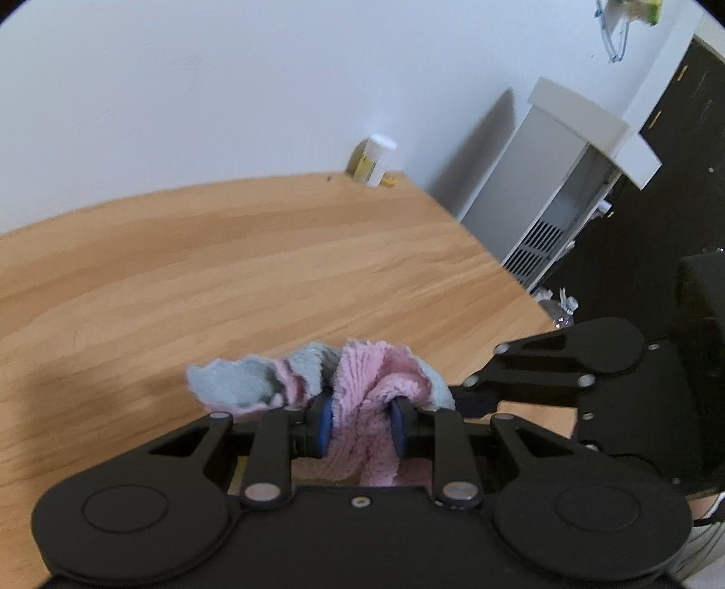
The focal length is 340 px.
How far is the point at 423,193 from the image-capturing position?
0.52m

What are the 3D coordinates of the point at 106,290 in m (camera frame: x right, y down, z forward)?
(-0.208, -0.012, 0.211)

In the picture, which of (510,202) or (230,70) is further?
(510,202)

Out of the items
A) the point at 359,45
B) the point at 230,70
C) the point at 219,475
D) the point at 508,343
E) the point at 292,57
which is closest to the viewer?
the point at 219,475

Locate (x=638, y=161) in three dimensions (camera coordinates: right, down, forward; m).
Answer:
(0.406, -0.215, 0.341)

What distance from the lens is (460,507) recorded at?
5.3cm

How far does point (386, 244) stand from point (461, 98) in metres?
0.32

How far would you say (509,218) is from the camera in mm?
547

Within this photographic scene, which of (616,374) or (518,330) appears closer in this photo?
(616,374)

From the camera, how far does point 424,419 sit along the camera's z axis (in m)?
0.11

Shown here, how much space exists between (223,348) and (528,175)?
0.54m

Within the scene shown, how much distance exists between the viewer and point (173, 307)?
230 millimetres

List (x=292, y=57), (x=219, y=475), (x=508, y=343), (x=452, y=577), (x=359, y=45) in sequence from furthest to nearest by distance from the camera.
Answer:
(x=359, y=45) > (x=292, y=57) > (x=508, y=343) > (x=219, y=475) > (x=452, y=577)

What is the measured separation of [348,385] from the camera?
13.1 centimetres

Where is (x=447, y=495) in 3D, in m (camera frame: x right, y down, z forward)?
(0.016, 0.037, 0.056)

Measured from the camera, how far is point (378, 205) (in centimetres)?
44.1

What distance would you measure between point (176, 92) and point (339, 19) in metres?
0.19

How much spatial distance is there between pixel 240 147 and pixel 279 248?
0.14 meters

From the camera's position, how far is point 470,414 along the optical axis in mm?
164

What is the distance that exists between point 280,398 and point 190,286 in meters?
0.18

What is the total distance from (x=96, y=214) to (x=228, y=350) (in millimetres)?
213

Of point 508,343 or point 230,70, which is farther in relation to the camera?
point 230,70

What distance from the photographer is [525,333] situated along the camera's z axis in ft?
1.25
